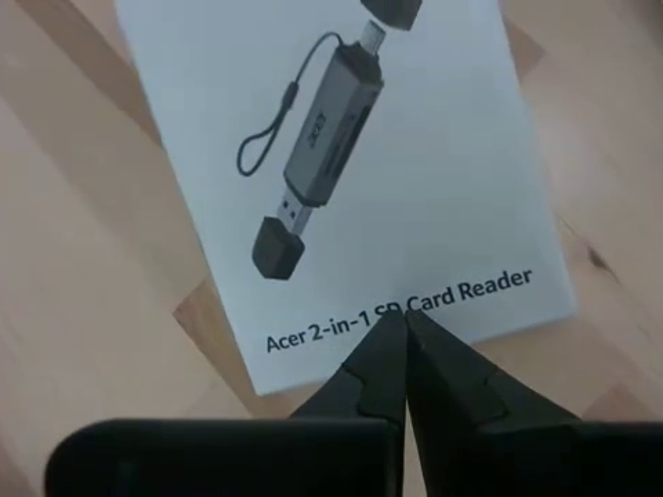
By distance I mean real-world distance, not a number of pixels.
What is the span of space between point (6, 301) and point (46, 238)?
0.073 feet

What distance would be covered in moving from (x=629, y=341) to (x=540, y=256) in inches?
0.98

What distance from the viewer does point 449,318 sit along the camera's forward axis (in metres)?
0.10

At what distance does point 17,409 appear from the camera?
132 mm

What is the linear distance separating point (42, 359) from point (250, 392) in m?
0.06

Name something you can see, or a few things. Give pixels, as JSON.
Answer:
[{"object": "lettering", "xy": [433, 301]}, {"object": "printed card reader", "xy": [319, 152]}]

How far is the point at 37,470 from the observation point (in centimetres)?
12.9

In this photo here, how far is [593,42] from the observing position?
101mm

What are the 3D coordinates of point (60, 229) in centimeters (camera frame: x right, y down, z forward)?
(-7.7, -0.5, 13.2)

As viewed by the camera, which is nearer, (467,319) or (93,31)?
(467,319)

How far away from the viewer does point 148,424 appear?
1.45 inches

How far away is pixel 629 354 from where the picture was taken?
0.291 feet

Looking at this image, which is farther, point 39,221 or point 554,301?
point 39,221

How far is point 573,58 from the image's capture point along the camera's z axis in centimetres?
10.1

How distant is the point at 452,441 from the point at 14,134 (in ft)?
0.48

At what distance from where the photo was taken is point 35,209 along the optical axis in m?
0.14

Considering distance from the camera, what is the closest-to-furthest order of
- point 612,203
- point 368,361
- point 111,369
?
point 368,361, point 612,203, point 111,369

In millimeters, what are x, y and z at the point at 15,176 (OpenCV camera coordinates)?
(-92, -21, 137)
